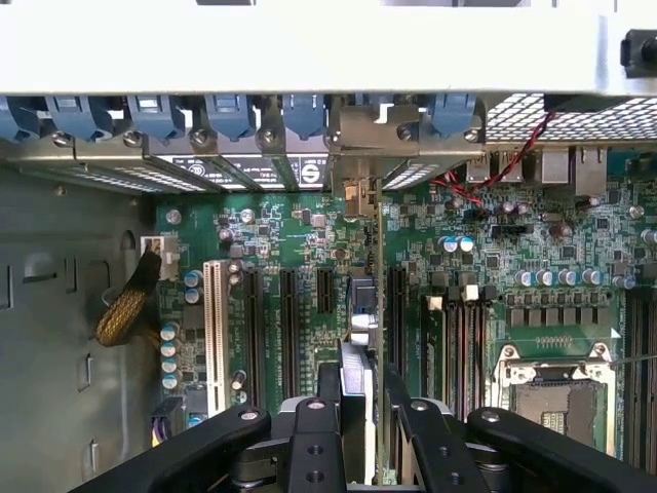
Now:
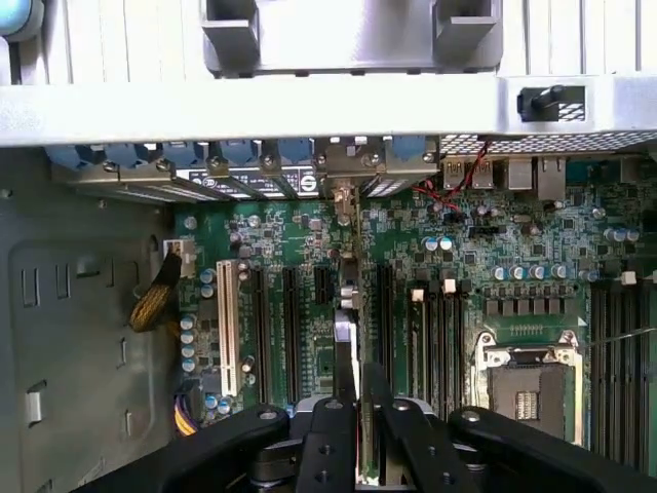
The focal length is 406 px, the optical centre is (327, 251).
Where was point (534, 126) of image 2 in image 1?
[642, 85]
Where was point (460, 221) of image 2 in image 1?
[483, 219]
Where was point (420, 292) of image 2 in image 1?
[438, 299]
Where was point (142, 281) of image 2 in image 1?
[113, 285]
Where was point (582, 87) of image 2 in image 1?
out of view
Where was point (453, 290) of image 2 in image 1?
[475, 297]
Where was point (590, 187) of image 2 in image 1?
[627, 183]
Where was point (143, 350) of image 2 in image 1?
[115, 365]
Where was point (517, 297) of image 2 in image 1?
[545, 305]
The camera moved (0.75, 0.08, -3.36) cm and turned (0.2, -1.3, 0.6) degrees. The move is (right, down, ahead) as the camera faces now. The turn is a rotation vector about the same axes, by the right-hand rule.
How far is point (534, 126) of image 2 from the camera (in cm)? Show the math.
Match in image 1: (642, 85)
Lens distortion: small
With the camera's turn undone = (642, 85) rotated by (-0.2, 1.3, -0.6) degrees = (655, 80)
Shift in x = 655 - 534 = 121 px
Pixels from centre = 655 - 327 = 328 px
Depth = (focal length · move right - pixels from centre · move ahead) / shift = (406 · 0.75 - 328 · (-3.36)) / 121 = (304.5 - (-1102.08)) / 121 = 1406.58 / 121 = 11.6 cm
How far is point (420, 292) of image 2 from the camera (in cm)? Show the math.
Match in image 1: (438, 299)
Lens distortion: small
With the camera's turn undone = (438, 299) rotated by (-0.2, 1.3, -0.6) degrees = (449, 300)
Shift in x = 449 - 420 = 29 px
Pixels from centre = 449 - 327 = 122 px
Depth = (focal length · move right - pixels from centre · move ahead) / shift = (406 · 0.75 - 122 · (-3.36)) / 29 = (304.5 - (-409.92)) / 29 = 714.42 / 29 = 24.6 cm
